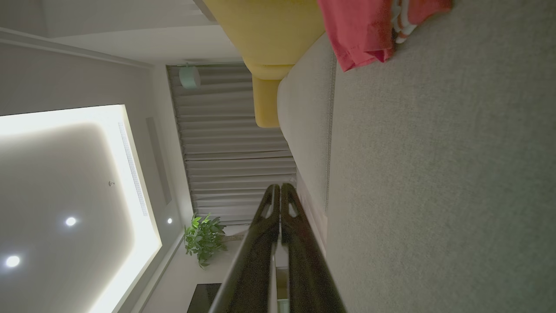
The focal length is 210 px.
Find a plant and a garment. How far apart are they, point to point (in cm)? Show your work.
Plant: at (205, 234), depth ~ 340.7 cm
Garment: at (356, 26), depth ~ 18.8 cm
Offset in the image plane ~ 163.9 cm
Depth offset = 340.7 - 18.8 = 321.9 cm
Total distance = sqrt(offset in the image plane**2 + depth offset**2) = sqrt(163.9**2 + 321.9**2) = 361.2 cm
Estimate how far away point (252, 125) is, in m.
3.718
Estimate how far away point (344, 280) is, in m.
0.336
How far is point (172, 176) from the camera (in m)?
3.925
